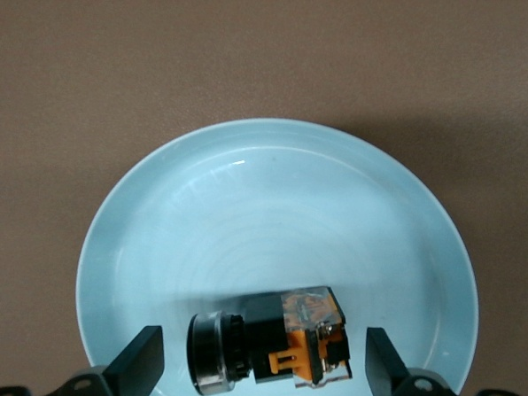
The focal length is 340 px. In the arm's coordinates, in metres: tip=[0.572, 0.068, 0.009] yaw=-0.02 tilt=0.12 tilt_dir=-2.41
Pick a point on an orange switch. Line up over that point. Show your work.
Orange switch: at (275, 340)
Spot straight below the gripper: (264, 346)
Gap right in the picture: about 0.008 m
Gap up in the picture: about 0.014 m
Picture right, in the arm's axes = (cos(yaw), sin(yaw)) = (cos(-0.02), sin(-0.02)) = (1.000, -0.020)
Picture up, in the arm's axes = (-sin(yaw), cos(yaw)) = (0.020, 1.000)
Move = gap right * picture right + gap up * picture up = 0.008 * (1.000, -0.020) + 0.014 * (0.020, 1.000) = (0.008, 0.014) m
Target = tip + move = (0.572, 0.068) + (0.008, 0.014) = (0.580, 0.082) m
Distance to move = sqrt(0.008^2 + 0.014^2) = 0.016 m
Already lined up (within 0.02 m)? 0.016 < 0.02, so yes
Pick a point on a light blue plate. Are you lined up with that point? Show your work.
Light blue plate: at (265, 194)
Spot straight below the gripper: (264, 346)
Gap right in the picture: about 0.002 m
Gap up in the picture: about 0.072 m
Picture right, in the arm's axes = (cos(yaw), sin(yaw)) = (cos(-0.02), sin(-0.02)) = (1.000, -0.020)
Picture up, in the arm's axes = (-sin(yaw), cos(yaw)) = (0.020, 1.000)
Move = gap right * picture right + gap up * picture up = 0.002 * (1.000, -0.020) + 0.072 * (0.020, 1.000) = (0.003, 0.072) m
Target = tip + move = (0.572, 0.068) + (0.003, 0.072) = (0.575, 0.140) m
Distance to move = sqrt(0.003^2 + 0.072^2) = 0.072 m
Lined up (within 0.02 m)? 0.072 >= 0.02, so no
